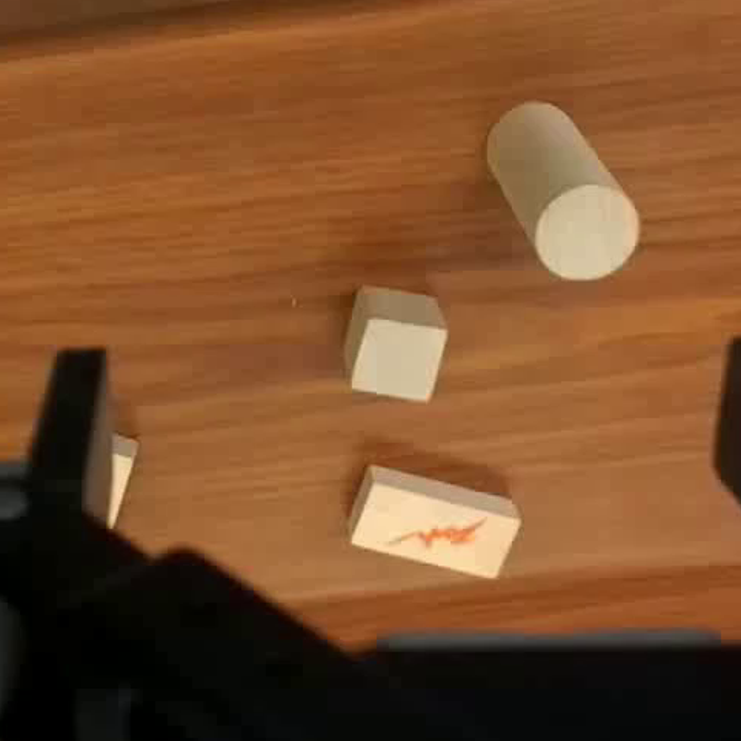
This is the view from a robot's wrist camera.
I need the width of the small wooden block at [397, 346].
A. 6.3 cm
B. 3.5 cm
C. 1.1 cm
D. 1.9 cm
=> B.
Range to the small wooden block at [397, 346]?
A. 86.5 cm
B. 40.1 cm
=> B.
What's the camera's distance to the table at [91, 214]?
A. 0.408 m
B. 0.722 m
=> A.
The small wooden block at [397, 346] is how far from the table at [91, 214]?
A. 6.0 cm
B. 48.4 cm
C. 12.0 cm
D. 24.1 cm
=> C.
